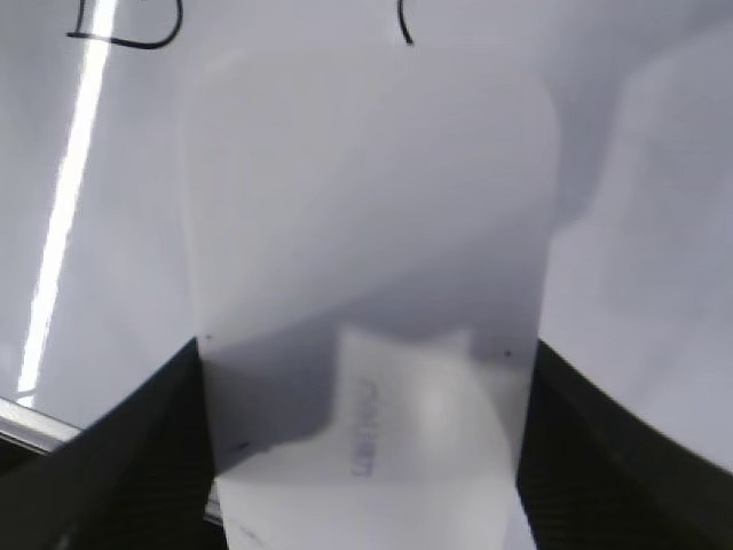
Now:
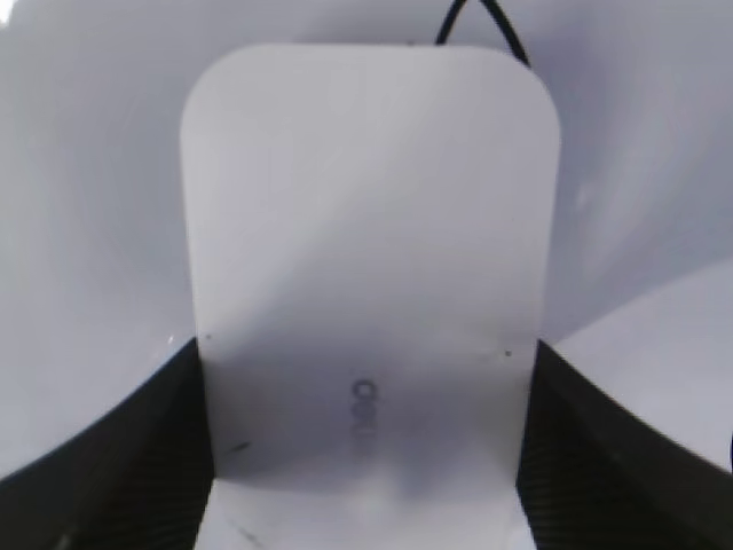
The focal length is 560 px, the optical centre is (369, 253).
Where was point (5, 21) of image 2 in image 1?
out of view
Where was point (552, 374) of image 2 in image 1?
on the gripper
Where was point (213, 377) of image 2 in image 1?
on the gripper
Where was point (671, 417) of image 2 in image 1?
[368, 33]
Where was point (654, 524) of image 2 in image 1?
on the gripper
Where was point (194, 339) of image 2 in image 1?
on the gripper
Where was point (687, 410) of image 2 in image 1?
[376, 24]
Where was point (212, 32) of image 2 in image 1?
out of view
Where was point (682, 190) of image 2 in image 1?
out of view
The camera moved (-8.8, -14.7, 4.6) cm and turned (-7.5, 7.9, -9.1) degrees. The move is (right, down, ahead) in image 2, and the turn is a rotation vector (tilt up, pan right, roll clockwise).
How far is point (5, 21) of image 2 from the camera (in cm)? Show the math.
In image 1: out of view, so can't triangulate
Estimated depth: about 11.5 cm
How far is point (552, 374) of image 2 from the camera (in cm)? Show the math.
In image 1: it moves with the camera, so can't triangulate
Estimated depth: about 9.9 cm
